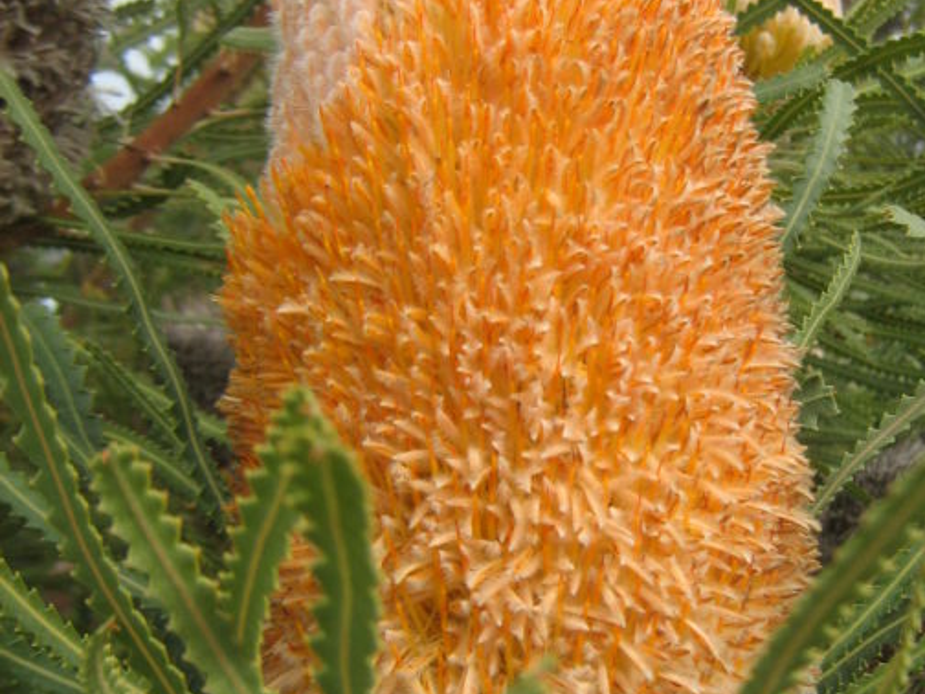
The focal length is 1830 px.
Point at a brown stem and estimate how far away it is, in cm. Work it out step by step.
Position in the image: (178, 116)
Edges: (52, 210), (267, 22)
Span in the image = √((267 − 52)² + (210 − 22)²) = 286 px
Actual span ≈ 5.8 cm
Distance = focal length × actual span ÷ span in the image = 1830 × 5.8 ÷ 286 = 37.1 cm
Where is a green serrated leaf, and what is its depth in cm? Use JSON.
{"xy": [200, 619], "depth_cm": 19.0}
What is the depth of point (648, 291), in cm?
23.0
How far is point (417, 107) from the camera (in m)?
0.232
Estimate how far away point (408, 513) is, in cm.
22.1
